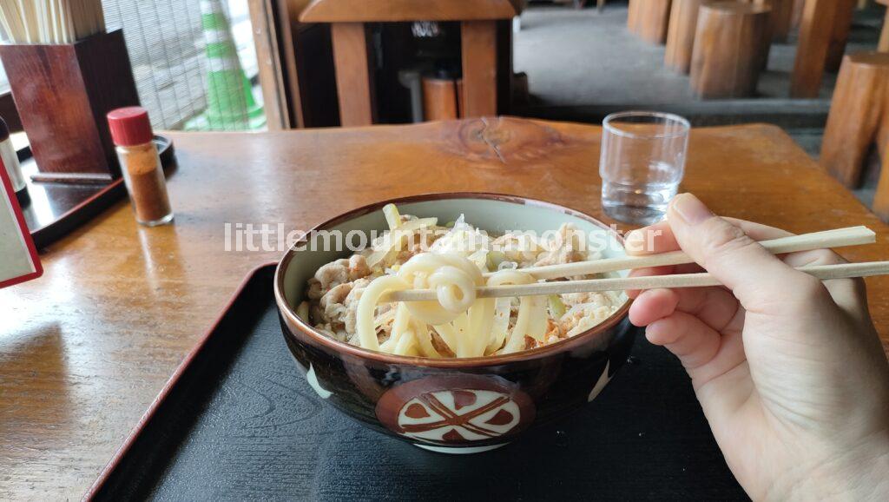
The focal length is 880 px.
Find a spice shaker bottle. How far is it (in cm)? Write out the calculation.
Position in the image: (141, 165)
Edge pixels: (123, 108), (157, 224)
Size in pixels = sqrt((157 - 123)**2 + (224 - 108)**2) = 121 px
Actual size ~ 8.9 cm
Distance = focal length * actual size / size in pixels = 880 * 8.9 / 121 = 64.7 cm
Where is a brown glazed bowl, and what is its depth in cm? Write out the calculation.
Position in the image: (451, 383)
Edge pixels: (283, 326), (624, 359)
Size in pixels = sqrt((624 - 283)**2 + (359 - 326)**2) = 343 px
Actual size ~ 14.8 cm
Distance = focal length * actual size / size in pixels = 880 * 14.8 / 343 = 38.0 cm
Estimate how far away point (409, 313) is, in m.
0.407
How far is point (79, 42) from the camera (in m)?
0.684
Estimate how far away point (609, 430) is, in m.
0.426
